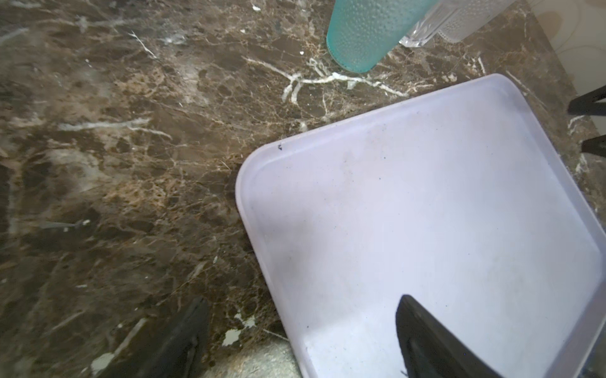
(1) Roughly how far is the spot at 430,222 from the spot at 180,226 in the actual scene (centimeters)?
Solution: 20.4
(2) If you measured from the camera, how much farther would the spot at 350,97 be than the spot at 300,275 (centimeters)?
Solution: 6.0
(3) How far is the spot at 373,38 from me, looking through this camera (centimeters)?
Solution: 17.8
(4) Say how far the spot at 501,146 is from the spot at 300,275. (in centimeters)
Solution: 28.3
